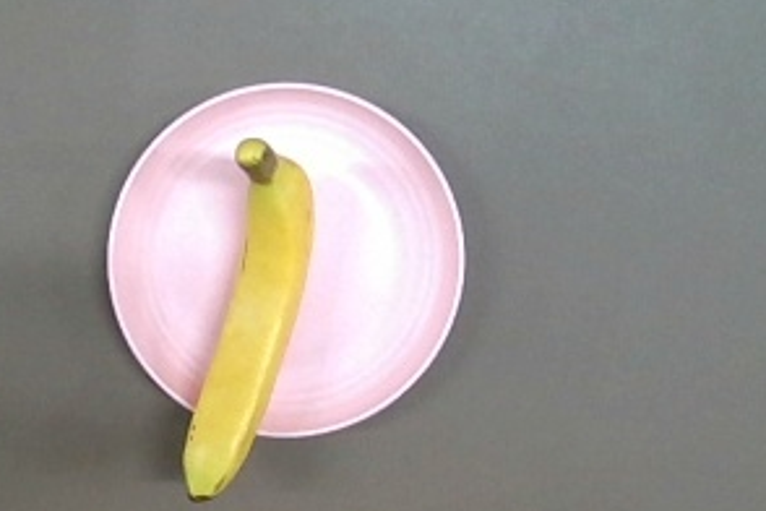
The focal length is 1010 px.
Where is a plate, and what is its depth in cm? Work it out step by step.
Location: (386, 272)
Endpoints: (121, 198), (455, 317)
Size in pixels = sqrt((455 - 121)**2 + (317 - 198)**2) = 355 px
True size ~ 19.6 cm
Depth = focal length * true size / size in pixels = 1010 * 19.6 / 355 = 55.8 cm
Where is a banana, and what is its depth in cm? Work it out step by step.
Location: (269, 285)
Endpoints: (223, 488), (281, 157)
Size in pixels = sqrt((281 - 223)**2 + (488 - 157)**2) = 336 px
True size ~ 18.0 cm
Depth = focal length * true size / size in pixels = 1010 * 18.0 / 336 = 54.1 cm
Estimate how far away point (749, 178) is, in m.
0.564
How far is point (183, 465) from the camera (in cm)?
56.1
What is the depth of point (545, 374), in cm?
59.4
